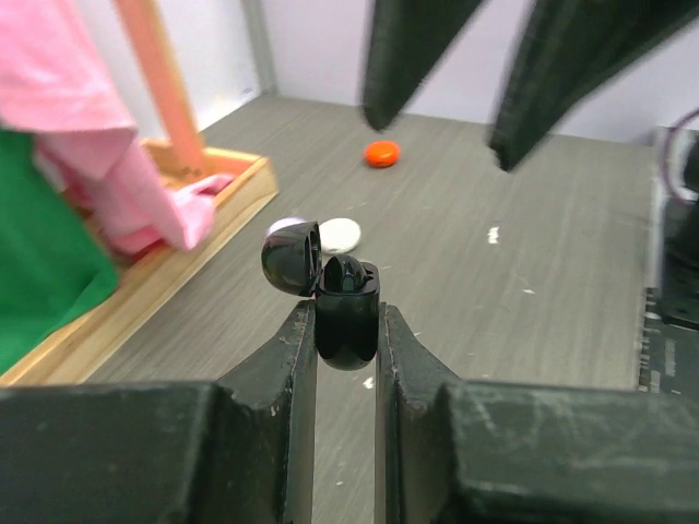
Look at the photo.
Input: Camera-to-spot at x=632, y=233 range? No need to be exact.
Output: Approximately 467 mm.
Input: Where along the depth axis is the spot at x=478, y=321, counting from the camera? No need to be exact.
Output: The spot at x=478, y=321 sits about 394 mm away.
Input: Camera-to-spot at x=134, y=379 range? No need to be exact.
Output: That's 379 mm.
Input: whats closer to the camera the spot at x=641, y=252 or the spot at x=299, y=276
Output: The spot at x=299, y=276, I think.
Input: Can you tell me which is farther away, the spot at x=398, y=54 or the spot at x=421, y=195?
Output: The spot at x=421, y=195 is further away.
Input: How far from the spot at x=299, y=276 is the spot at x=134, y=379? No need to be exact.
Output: Roughly 321 mm in a straight line.
